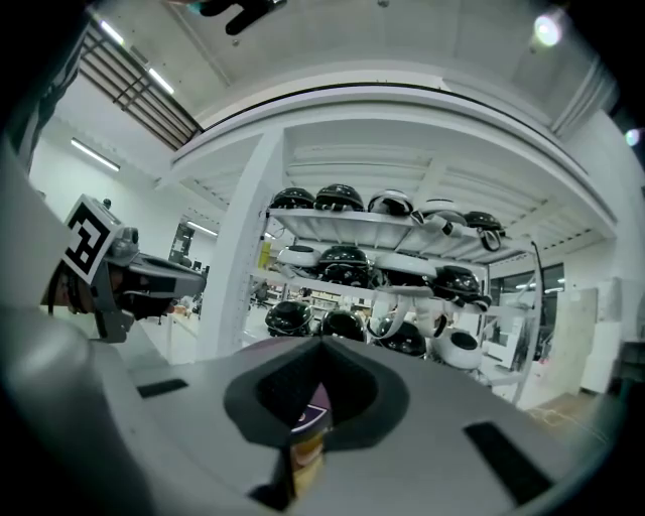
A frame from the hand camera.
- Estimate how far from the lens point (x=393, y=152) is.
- 1.362m.
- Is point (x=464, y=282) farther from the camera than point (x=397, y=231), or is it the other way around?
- Looks like point (x=397, y=231).
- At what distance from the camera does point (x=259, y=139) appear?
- 1.179m or so.
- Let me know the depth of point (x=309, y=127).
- Its depth is about 1.024m.
